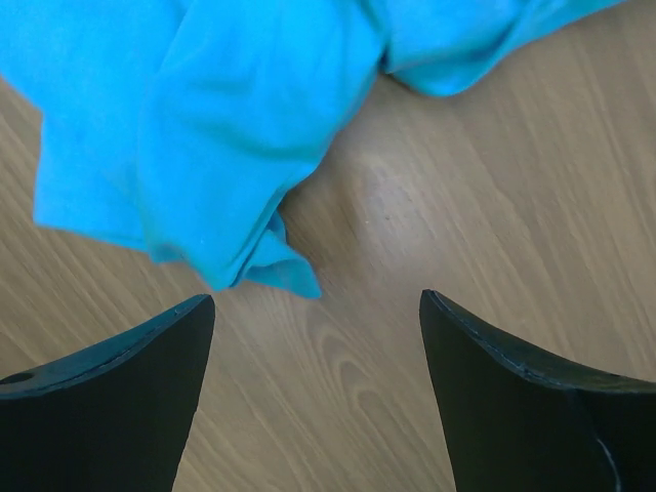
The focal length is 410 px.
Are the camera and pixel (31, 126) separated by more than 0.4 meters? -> no
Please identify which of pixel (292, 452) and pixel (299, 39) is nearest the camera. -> pixel (299, 39)
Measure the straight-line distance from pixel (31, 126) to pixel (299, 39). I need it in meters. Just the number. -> 0.147
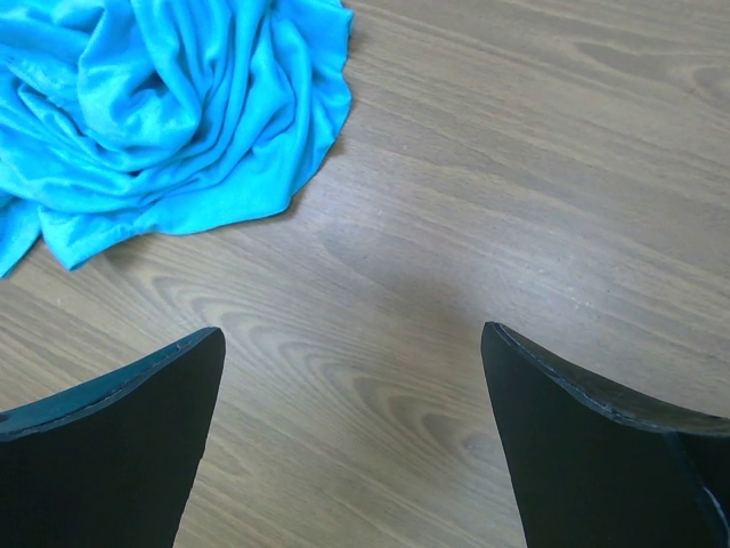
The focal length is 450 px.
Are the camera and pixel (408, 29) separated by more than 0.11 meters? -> yes
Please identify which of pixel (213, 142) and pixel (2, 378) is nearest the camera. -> pixel (213, 142)
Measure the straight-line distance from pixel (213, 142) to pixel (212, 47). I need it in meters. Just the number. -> 0.047
